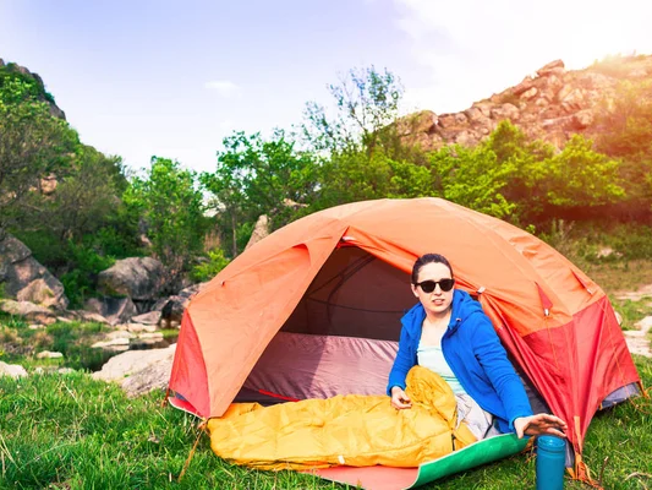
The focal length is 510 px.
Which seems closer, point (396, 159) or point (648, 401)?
point (648, 401)

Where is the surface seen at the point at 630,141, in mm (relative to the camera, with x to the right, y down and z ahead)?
(17385, -5899, 29183)

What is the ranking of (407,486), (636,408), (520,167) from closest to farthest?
(407,486) → (636,408) → (520,167)

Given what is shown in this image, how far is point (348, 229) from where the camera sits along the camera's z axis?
4.11 meters

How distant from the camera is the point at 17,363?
25.9 feet

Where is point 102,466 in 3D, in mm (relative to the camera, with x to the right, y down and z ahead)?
(-1219, 1202, 2766)

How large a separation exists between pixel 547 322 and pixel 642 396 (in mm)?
1687

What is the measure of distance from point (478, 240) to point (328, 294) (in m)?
2.00

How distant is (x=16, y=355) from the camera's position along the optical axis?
9.23 m

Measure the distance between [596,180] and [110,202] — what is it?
82.8 ft

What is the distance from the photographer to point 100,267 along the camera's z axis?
2179 centimetres

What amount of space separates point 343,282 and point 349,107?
1897 cm

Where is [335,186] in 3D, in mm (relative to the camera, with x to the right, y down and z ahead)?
(398, -2362, 20722)

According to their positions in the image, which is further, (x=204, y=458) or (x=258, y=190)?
(x=258, y=190)

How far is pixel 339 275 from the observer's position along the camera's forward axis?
5520 mm

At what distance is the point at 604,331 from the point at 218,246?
71.8 feet

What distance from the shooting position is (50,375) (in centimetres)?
563

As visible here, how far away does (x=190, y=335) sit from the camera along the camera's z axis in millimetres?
4216

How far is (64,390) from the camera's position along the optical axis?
477cm

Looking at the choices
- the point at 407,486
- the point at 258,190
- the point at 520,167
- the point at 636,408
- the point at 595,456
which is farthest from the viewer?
the point at 520,167

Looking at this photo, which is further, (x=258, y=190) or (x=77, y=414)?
(x=258, y=190)

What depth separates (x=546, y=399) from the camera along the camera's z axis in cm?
349

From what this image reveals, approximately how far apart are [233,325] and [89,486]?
5.29 feet
